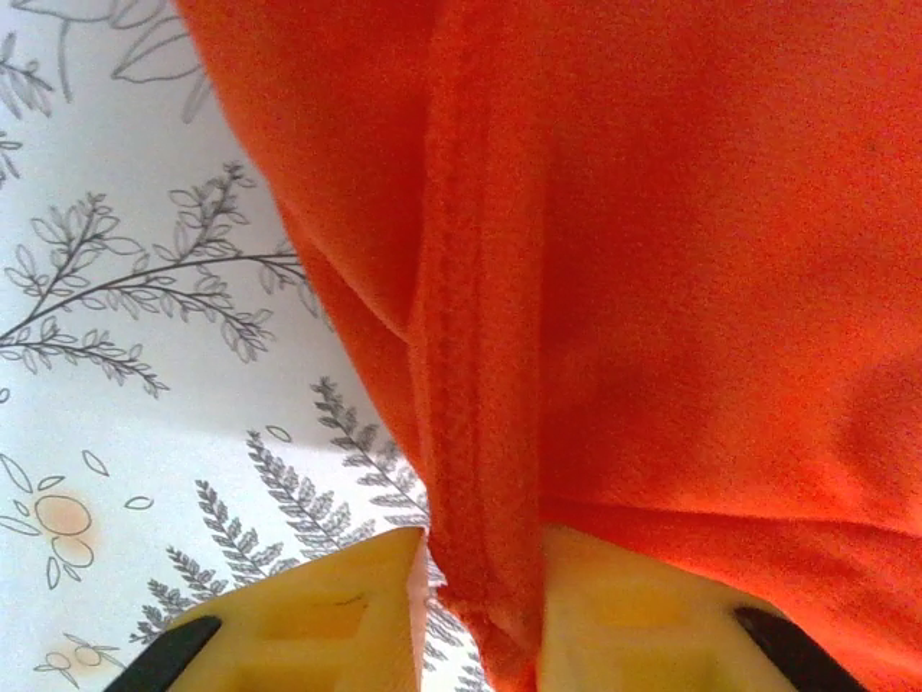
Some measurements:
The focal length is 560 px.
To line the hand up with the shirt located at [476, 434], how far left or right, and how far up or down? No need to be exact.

Left by 0mm / up by 23mm

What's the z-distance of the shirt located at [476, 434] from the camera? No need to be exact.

85mm

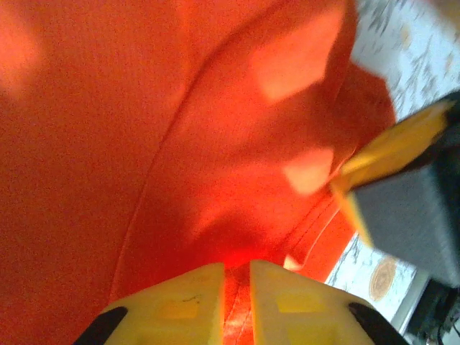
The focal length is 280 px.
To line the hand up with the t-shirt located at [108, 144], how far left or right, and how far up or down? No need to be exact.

Left by 46mm / up by 38mm

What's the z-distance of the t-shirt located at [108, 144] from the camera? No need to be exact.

99mm

